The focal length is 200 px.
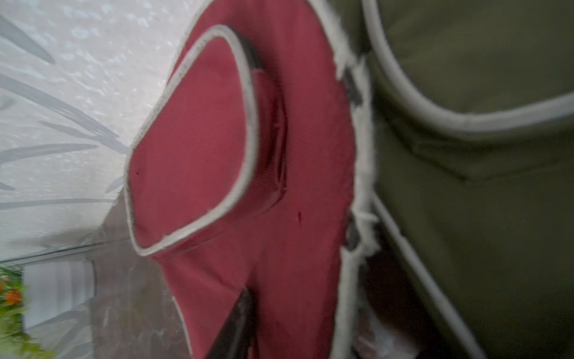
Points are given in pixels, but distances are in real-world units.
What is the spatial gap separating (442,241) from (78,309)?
35.57 inches

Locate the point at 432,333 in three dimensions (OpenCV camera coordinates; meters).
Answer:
(0.056, 0.056, 0.081)

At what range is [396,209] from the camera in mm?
73

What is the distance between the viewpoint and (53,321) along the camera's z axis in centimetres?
54.3

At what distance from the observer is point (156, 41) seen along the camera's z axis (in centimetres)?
19.4

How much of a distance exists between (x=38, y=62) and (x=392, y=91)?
0.290 meters

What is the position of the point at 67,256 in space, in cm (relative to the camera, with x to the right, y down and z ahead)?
(-63.1, 20.7, 56.3)

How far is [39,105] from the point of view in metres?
0.210

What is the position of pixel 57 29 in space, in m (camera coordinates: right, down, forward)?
(-0.188, -0.115, 0.162)

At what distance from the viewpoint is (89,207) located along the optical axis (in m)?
0.437

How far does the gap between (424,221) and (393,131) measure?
0.097 ft

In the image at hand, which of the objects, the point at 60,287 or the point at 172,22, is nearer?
the point at 172,22

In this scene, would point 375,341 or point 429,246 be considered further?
point 375,341

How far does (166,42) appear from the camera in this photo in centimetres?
19.7

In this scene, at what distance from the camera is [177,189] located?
12.3 centimetres

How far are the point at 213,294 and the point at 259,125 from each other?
0.100 m

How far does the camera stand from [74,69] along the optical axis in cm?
19.1

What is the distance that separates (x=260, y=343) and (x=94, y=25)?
0.254 metres

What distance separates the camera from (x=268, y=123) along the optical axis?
8.2 cm

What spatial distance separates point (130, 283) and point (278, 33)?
40.4 centimetres

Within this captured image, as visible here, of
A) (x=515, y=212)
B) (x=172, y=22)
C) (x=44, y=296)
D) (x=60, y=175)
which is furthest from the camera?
(x=44, y=296)

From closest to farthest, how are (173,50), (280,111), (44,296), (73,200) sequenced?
(280,111) → (173,50) → (73,200) → (44,296)

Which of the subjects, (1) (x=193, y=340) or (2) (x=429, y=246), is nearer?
(2) (x=429, y=246)
